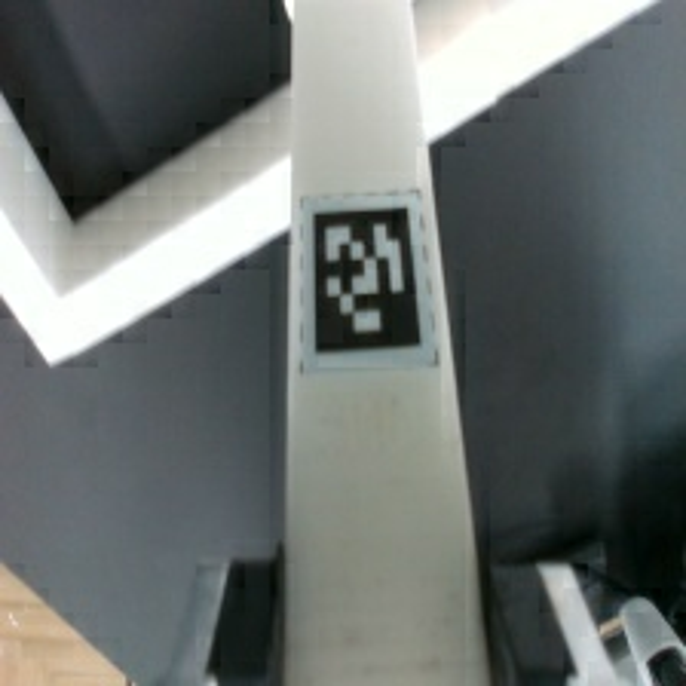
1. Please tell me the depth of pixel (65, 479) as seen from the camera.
Roughly 327 mm
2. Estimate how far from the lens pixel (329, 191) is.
Roughly 97 mm
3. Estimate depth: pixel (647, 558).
Roughly 501 mm
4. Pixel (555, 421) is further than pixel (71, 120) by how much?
Roughly 154 mm
